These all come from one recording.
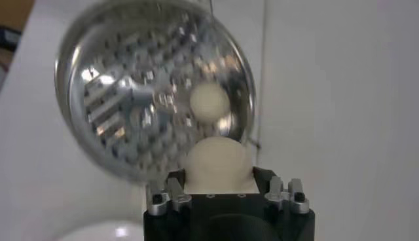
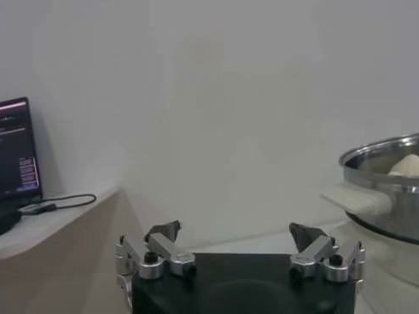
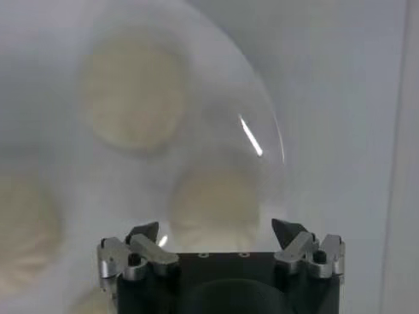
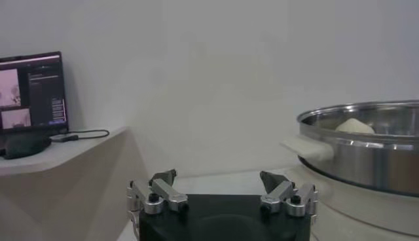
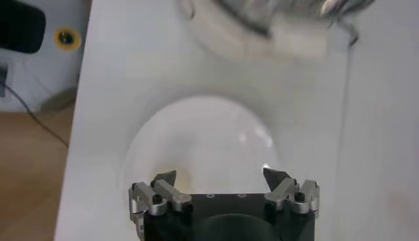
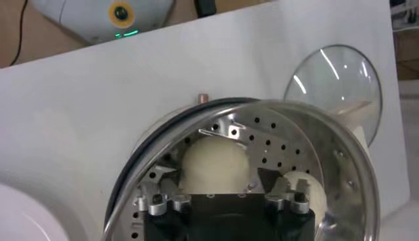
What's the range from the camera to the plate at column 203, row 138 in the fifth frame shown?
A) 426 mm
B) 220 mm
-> A) 426 mm
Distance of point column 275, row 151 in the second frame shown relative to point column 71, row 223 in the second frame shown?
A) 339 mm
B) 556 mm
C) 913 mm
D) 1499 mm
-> B) 556 mm
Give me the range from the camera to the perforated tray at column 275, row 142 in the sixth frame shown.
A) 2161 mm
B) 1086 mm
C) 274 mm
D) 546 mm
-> C) 274 mm
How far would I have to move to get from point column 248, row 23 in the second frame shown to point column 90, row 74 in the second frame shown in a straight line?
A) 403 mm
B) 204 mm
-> A) 403 mm
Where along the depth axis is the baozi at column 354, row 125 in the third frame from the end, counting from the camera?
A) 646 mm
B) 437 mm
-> B) 437 mm
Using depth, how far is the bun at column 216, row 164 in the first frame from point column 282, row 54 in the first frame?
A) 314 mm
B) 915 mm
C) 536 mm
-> C) 536 mm
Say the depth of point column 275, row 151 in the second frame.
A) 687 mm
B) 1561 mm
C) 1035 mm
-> A) 687 mm
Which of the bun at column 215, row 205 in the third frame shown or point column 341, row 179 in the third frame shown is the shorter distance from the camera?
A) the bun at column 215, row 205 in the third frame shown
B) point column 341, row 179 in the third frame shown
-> A) the bun at column 215, row 205 in the third frame shown
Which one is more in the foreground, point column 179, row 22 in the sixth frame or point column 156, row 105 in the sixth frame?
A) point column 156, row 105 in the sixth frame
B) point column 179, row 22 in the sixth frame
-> A) point column 156, row 105 in the sixth frame
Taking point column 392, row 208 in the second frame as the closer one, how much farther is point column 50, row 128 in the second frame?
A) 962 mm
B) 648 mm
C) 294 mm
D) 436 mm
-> D) 436 mm
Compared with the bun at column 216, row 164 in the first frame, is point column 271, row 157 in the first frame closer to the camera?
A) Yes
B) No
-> B) No
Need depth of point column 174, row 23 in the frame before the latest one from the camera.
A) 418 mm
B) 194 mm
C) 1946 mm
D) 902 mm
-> A) 418 mm
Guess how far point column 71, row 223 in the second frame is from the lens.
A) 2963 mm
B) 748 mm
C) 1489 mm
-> B) 748 mm
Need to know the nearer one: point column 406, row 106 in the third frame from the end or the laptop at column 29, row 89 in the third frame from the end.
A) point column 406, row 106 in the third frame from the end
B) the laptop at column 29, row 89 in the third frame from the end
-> A) point column 406, row 106 in the third frame from the end
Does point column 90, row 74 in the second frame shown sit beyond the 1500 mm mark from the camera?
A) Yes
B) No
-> B) No
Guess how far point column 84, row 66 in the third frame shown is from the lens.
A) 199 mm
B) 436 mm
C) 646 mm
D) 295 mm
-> A) 199 mm
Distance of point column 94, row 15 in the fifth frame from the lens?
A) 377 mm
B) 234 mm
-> A) 377 mm
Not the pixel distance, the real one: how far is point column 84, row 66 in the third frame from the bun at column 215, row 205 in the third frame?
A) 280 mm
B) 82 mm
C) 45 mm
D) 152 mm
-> D) 152 mm
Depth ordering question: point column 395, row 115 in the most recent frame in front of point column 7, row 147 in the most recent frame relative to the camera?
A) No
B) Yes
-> A) No
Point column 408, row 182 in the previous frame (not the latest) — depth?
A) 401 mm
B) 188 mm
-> A) 401 mm
